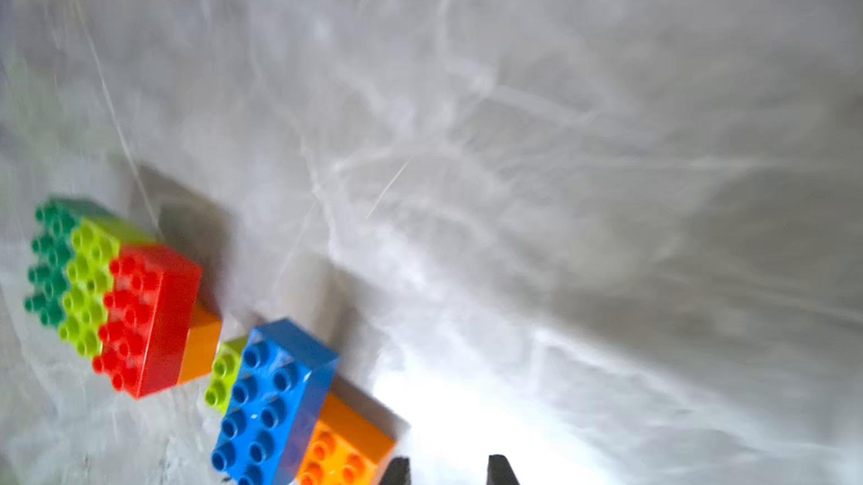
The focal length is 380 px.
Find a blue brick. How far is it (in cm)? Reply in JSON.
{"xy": [282, 386], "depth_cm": 14.7}
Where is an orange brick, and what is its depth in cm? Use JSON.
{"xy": [349, 449], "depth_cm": 16.2}
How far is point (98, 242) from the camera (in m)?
0.182
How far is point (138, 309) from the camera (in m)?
0.172
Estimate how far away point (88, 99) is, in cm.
24.0
